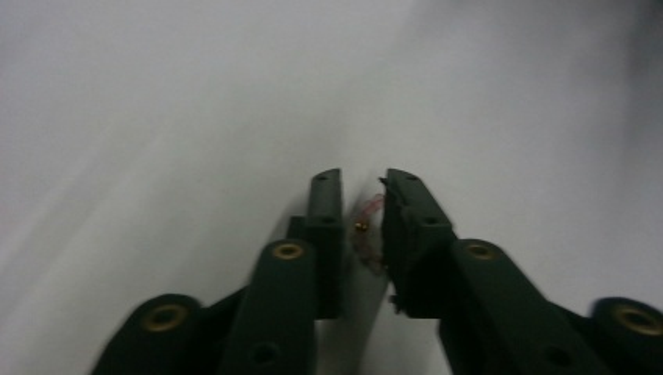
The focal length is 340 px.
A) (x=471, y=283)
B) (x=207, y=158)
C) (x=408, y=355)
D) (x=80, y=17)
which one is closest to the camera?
(x=471, y=283)

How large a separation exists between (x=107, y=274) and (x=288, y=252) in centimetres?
6.8

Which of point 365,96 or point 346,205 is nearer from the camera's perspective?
point 346,205

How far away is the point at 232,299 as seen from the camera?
0.07 m

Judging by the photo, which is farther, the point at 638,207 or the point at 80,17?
the point at 80,17

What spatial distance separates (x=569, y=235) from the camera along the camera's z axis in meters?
0.12

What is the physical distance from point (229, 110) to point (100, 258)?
0.214 feet

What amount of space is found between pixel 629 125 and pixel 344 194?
0.12m

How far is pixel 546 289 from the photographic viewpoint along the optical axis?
0.350 feet

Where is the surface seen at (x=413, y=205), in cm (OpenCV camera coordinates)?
(1.9, 0.4, 8.0)

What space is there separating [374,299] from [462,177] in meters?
0.05

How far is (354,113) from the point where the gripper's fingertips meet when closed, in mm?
40

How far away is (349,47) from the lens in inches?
5.68

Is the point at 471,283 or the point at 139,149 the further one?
the point at 139,149

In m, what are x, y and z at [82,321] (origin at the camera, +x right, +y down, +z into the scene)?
(-0.071, 0.038, 0.096)

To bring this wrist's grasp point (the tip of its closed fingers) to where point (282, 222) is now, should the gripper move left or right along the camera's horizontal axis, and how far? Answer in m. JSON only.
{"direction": "left", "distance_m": 0.026}

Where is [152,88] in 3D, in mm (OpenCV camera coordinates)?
(-69, -39, 131)

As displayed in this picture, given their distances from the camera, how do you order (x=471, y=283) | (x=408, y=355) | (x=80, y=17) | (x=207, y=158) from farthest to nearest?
(x=80, y=17) > (x=207, y=158) > (x=408, y=355) > (x=471, y=283)

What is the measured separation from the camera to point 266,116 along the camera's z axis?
12.8cm

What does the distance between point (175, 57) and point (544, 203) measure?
15.2 cm

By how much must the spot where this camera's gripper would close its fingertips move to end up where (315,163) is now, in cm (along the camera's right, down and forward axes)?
(-1.5, -1.6, 0.7)

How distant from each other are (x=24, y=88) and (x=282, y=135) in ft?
0.33

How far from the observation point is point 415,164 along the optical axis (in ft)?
0.40

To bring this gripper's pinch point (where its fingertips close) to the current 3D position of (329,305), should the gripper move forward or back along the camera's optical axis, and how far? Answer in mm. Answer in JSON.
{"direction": "back", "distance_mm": 37}

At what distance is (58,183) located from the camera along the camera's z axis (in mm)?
112

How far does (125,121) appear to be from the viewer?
124 mm

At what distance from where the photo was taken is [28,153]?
0.12 m
